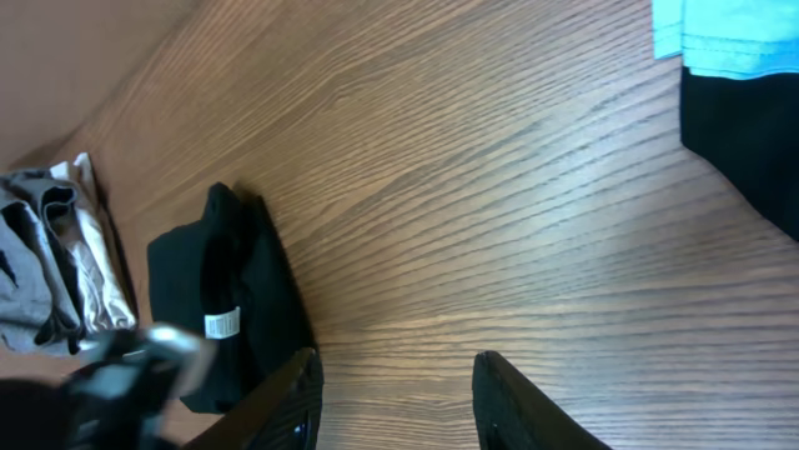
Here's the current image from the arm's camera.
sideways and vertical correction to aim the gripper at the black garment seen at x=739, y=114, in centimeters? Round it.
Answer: Correction is 17 centimeters to the right and 4 centimeters up.
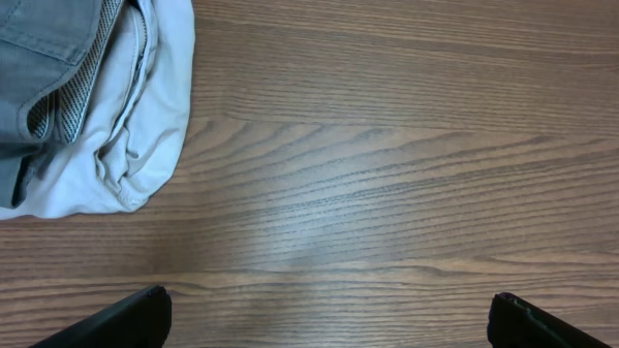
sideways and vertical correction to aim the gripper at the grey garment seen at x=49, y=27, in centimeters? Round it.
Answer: Correction is 14 centimeters to the left and 7 centimeters up.
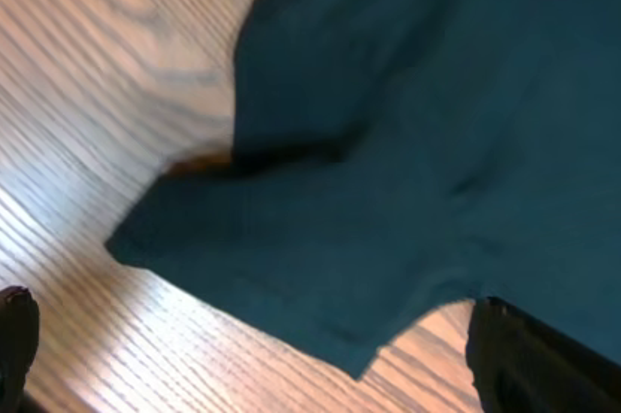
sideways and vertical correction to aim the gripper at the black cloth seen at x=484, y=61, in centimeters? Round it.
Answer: Correction is 11 centimeters to the right and 1 centimeter up.
